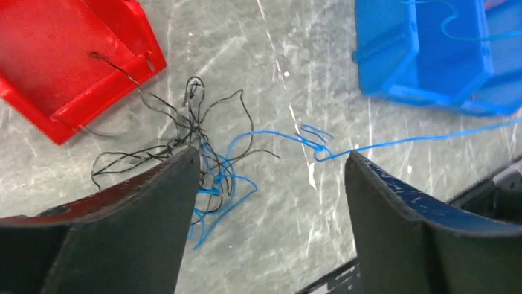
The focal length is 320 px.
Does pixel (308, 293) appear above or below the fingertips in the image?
below
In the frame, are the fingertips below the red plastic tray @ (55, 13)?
yes
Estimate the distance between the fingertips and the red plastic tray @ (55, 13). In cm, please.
29.3
